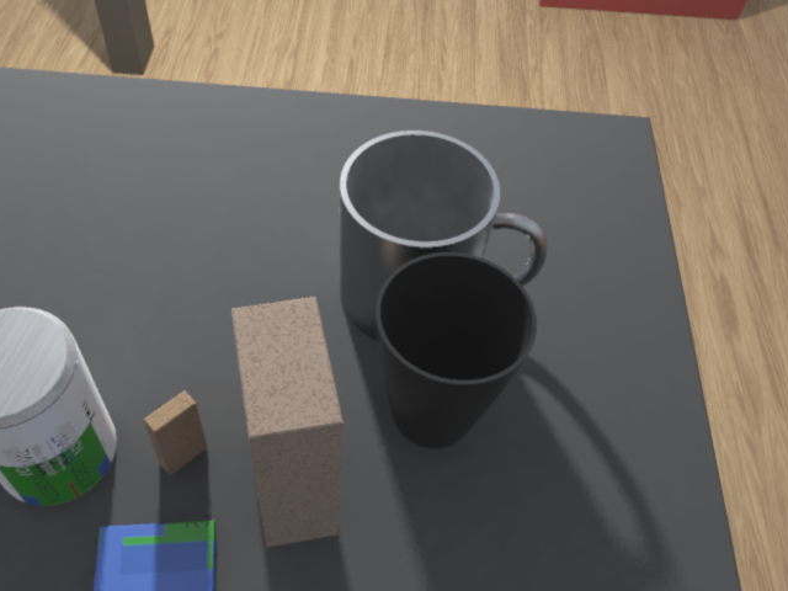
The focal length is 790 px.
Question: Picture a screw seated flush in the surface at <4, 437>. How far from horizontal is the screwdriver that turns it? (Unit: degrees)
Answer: 0 deg

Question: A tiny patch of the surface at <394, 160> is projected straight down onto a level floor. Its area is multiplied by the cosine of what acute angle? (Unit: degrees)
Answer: 90 deg

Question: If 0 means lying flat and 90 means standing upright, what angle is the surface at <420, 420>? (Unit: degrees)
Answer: 81 deg

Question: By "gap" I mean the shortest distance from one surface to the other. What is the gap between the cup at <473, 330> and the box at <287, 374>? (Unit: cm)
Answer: 3.3cm

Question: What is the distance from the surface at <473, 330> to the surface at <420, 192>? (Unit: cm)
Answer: 11.6cm

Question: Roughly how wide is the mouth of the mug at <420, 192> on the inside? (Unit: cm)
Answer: 9.0cm

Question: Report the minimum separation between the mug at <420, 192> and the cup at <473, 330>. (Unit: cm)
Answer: 0.5cm

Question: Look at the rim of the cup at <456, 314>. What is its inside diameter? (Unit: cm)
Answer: 8.2cm

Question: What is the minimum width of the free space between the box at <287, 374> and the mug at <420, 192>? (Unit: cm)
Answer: 7.7cm

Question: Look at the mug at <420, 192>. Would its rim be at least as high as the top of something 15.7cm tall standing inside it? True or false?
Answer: False

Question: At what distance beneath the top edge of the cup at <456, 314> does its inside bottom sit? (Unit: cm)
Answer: 10.8cm

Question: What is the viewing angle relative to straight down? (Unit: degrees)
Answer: 36 deg

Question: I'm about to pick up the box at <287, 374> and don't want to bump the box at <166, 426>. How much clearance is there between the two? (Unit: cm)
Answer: 2.8cm

